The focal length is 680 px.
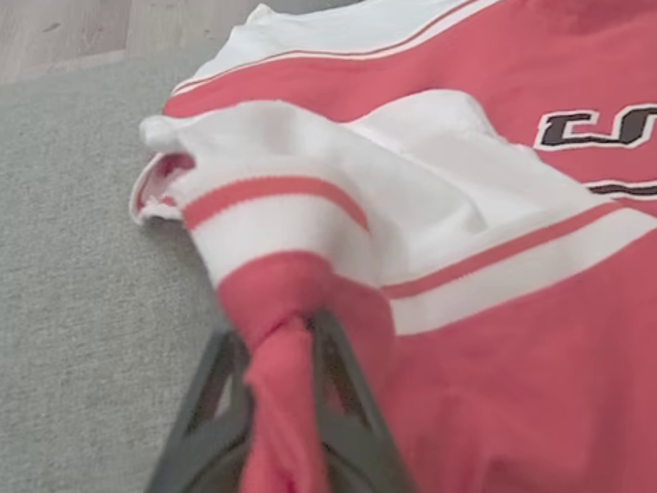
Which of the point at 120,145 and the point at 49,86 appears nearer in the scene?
the point at 120,145

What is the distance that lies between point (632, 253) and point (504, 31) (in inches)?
5.52

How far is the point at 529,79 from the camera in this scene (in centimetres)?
25.5

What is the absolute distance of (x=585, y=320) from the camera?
6.22 inches

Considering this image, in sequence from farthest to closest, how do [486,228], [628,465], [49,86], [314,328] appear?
1. [49,86]
2. [486,228]
3. [628,465]
4. [314,328]

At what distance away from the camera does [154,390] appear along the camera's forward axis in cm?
17.7

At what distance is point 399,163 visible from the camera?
18.5 centimetres

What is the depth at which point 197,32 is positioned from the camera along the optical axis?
117.4cm

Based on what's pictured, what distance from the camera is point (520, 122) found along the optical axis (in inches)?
9.28

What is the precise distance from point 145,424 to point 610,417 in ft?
0.358

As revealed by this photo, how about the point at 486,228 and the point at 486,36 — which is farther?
the point at 486,36

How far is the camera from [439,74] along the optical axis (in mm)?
265

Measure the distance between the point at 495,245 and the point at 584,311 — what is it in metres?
0.026

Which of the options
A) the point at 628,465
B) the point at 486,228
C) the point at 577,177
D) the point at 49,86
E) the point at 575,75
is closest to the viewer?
the point at 628,465

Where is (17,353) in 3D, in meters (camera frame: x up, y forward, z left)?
(-0.031, 0.192, 0.092)

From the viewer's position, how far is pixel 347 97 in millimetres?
263

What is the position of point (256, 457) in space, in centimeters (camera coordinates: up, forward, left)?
(-2.3, 7.4, 0.8)

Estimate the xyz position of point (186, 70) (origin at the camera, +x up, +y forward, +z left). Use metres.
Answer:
(0.084, 0.321, 0.068)

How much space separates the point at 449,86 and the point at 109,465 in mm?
178

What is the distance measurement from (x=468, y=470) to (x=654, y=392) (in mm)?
45

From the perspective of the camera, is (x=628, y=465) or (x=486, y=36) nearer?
(x=628, y=465)

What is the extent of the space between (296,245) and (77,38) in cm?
125.7

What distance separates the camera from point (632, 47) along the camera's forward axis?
26.6 centimetres
